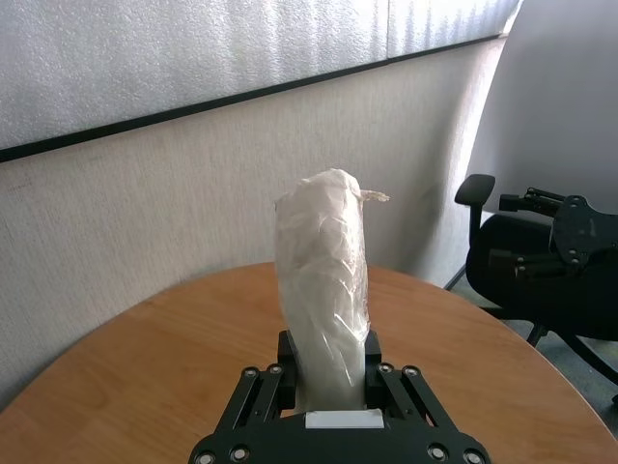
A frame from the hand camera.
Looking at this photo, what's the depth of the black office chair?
Its depth is about 343 millimeters.

